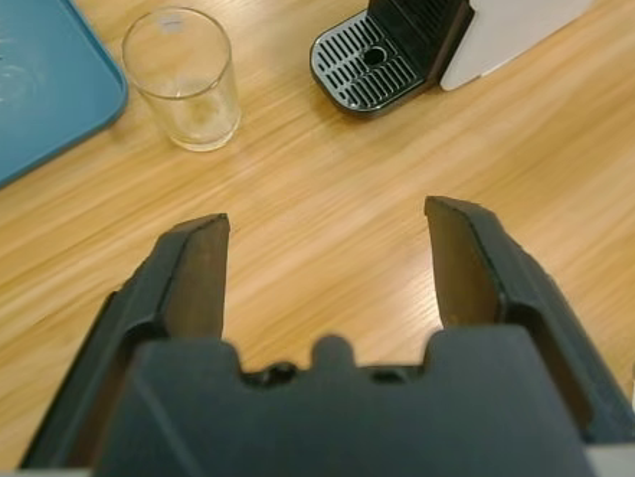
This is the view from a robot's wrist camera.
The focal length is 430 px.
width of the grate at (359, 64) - 2.8 in
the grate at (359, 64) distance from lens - 14.2 in
